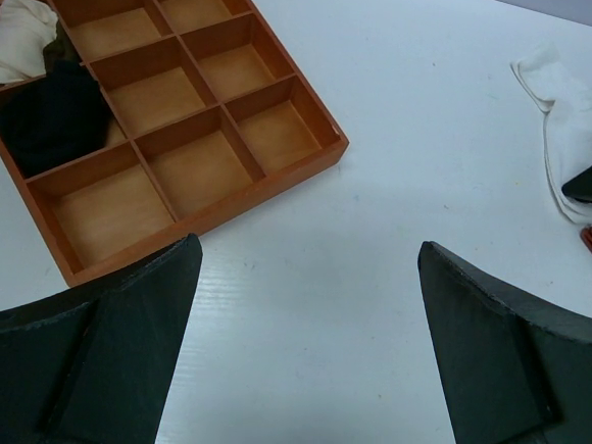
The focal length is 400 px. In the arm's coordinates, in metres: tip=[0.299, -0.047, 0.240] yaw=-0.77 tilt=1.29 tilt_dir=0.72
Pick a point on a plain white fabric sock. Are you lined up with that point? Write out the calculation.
Plain white fabric sock: pixel (28, 22)
Spot straight below the gripper: (252, 317)
Error right in the picture ≈ -0.218 m
Error up in the picture ≈ 0.232 m
Picture right, in the arm's axes = (cos(yaw), sin(yaw)) = (cos(-0.77), sin(-0.77)) = (0.718, -0.696)
Picture up, in the arm's axes = (-sin(yaw), cos(yaw)) = (0.696, 0.718)
Move = error right × picture right + error up × picture up = -0.218 × (0.718, -0.696) + 0.232 × (0.696, 0.718) = (0.005, 0.318) m
New position = tip + move = (0.299, -0.047) + (0.005, 0.318) = (0.304, 0.271) m
Distance to move = √(0.005² + 0.318²) = 0.318 m
Lined up (within 0.02 m)? 0.318 ≥ 0.02, so no
